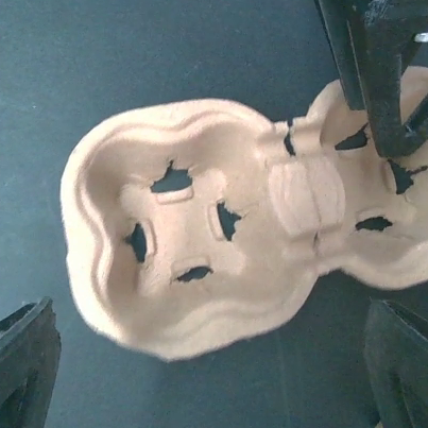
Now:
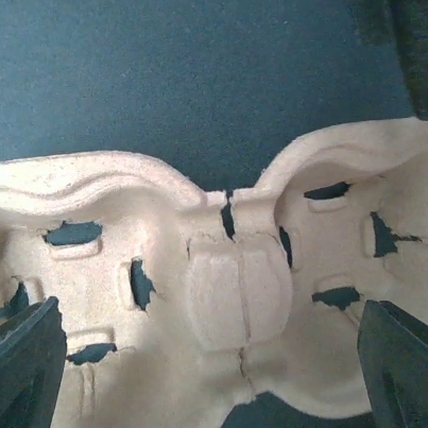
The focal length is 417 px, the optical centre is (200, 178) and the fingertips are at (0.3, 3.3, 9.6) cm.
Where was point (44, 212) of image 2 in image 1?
[167, 143]
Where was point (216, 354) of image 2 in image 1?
[297, 241]
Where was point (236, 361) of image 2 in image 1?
[311, 251]
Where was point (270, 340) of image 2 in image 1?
[336, 225]
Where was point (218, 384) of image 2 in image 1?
[302, 263]
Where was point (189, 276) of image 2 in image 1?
[270, 181]
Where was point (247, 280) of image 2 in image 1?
[313, 179]
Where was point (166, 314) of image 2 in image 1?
[251, 230]
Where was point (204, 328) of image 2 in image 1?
[287, 215]
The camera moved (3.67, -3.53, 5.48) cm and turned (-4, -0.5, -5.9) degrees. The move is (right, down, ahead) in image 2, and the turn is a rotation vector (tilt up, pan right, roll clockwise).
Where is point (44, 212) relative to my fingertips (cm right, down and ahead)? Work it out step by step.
In image 1: (167, 143)
Lens distortion: small
Corrected for the turn = (167, 143) rotated by (4, 0.5, 5.9) degrees = (176, 110)
Shift in x = 176 - 44 = 132 px
Pixels from centre = 176 - 200 = -24 px
Depth = (focal length * move right - pixels from centre * move ahead) / shift = (417 * 3.67 - (-24) * 5.48) / 132 = (1530.39 - (-131.52)) / 132 = 1661.91 / 132 = 12.6 cm
Right of the camera = (x - centre x) * depth / focal length = (44 - 200) * 12.6 / 417 = -4.7 cm
Down from the camera = (y - centre y) * depth / focal length = (212 - 178) * 12.6 / 417 = 1.0 cm
From the fingertips = (right, down, depth) - fingertips = (-4.7, 1.0, 12.6) - (0.3, 3.3, 9.6) = (-5.0, -2.3, 3.0) cm
If I closed now, would that point be between the fingertips? no
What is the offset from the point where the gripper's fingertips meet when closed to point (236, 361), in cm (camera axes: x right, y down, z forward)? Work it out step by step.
In image 1: (311, 251)
Lens distortion: small
Corrected for the turn = (311, 251) rotated by (4, 0.5, 5.9) degrees = (307, 233)
Shift in y = 233 - 361 = -128 px
Pixels from centre = 233 - 178 = 55 px
Depth = (focal length * move down - pixels from centre * move ahead) / shift = (417 * (-3.53) - 55 * 5.48) / (-128) = (-1472.01 - 301.4) / (-128) = -1773.41 / (-128) = 13.9 cm
Right of the camera = (x - centre x) * depth / focal length = (236 - 200) * 13.9 / 417 = 1.2 cm
Down from the camera = (y - centre y) * depth / focal length = (361 - 178) * 13.9 / 417 = 6.1 cm
From the fingertips = (right, down, depth) - fingertips = (1.2, 6.1, 13.9) - (0.3, 3.3, 9.6) = (0.9, 2.8, 4.3) cm
If I closed now, would that point be between the fingertips? no
